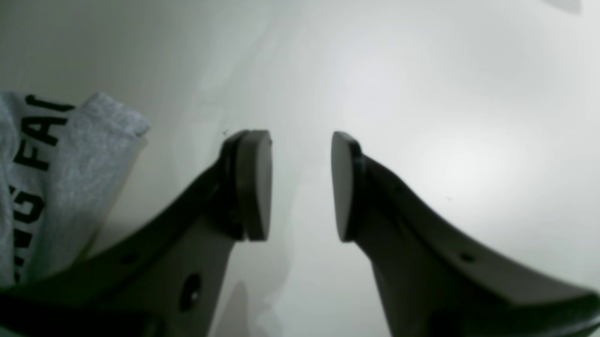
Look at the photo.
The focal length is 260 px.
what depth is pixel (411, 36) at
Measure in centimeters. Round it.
29cm
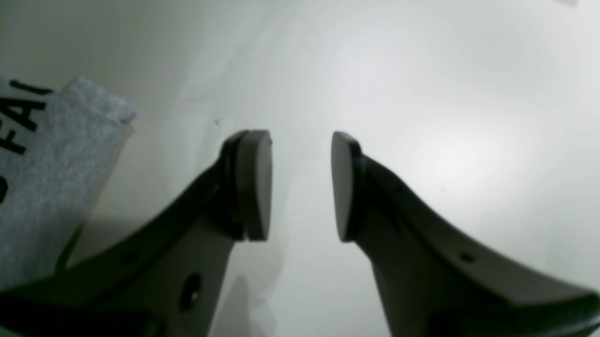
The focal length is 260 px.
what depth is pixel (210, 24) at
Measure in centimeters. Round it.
25cm
